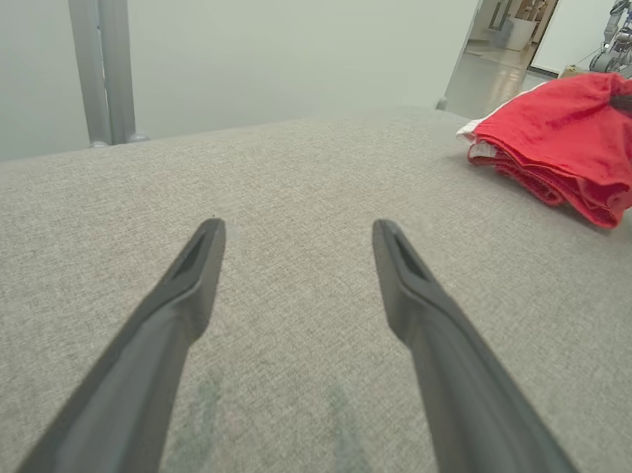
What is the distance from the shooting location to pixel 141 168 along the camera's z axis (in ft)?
0.843

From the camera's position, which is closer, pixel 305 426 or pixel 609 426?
pixel 305 426

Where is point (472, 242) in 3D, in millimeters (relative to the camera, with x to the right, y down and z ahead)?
(103, 3, 250)

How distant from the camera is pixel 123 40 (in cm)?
48.8

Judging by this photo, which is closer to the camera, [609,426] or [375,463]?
[375,463]

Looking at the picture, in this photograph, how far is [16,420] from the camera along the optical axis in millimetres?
111

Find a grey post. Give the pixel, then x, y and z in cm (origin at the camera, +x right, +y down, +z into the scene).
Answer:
[106,49], at (-29.9, -26.8, 48.0)

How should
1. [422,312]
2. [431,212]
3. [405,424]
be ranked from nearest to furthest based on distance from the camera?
[422,312], [405,424], [431,212]

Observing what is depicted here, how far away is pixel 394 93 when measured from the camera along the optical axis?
0.968 meters

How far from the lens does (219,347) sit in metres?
0.148

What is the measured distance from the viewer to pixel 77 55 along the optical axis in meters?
0.456

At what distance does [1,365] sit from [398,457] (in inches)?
5.65

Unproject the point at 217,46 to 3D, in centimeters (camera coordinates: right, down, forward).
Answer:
(-16.5, -32.2, 58.5)

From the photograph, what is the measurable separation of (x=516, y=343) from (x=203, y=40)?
60.0 centimetres

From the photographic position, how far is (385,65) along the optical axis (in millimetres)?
882

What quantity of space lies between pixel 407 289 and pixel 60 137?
59.4 centimetres

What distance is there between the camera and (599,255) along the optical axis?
27.9 centimetres

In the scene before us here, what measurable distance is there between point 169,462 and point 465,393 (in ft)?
0.316
